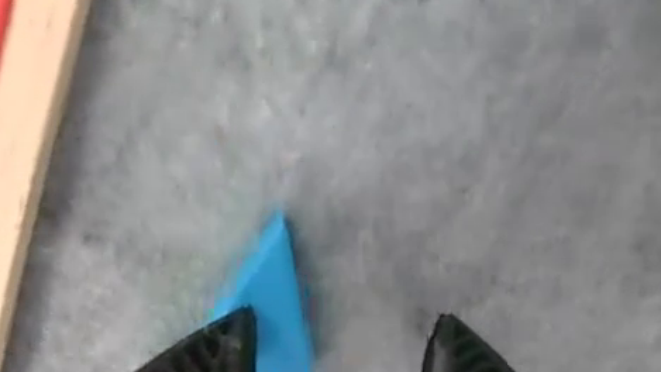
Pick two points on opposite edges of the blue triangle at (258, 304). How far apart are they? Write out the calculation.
True size ≈ 1.8 cm
Edges: (212, 314), (302, 296)
Size in pixels = √((302 - 212)² + (314 - 296)²) = 92 px
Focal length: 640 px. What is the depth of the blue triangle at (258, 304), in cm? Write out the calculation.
Depth = focal length × true size / size in pixels = 640 × 1.8 / 92 = 12.5 cm
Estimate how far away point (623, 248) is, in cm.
12.8
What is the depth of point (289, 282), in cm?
12.3
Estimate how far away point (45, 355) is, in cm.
13.0
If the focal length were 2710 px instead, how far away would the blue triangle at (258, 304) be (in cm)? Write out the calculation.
Depth = focal length × true size / size in pixels = 2710 × 1.8 / 92 = 53.0 cm
